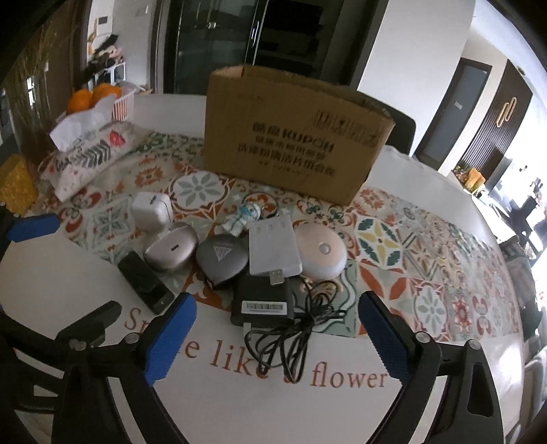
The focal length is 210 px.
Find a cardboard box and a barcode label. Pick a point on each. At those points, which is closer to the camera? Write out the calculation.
Cardboard box: at (280, 128), depth ≈ 23.3 cm
Barcode label: at (249, 307), depth ≈ 16.6 cm
Compare the depths: 16.6 < 23.3
Answer: barcode label
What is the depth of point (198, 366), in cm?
15.0
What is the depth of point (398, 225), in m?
0.321
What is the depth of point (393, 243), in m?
0.291
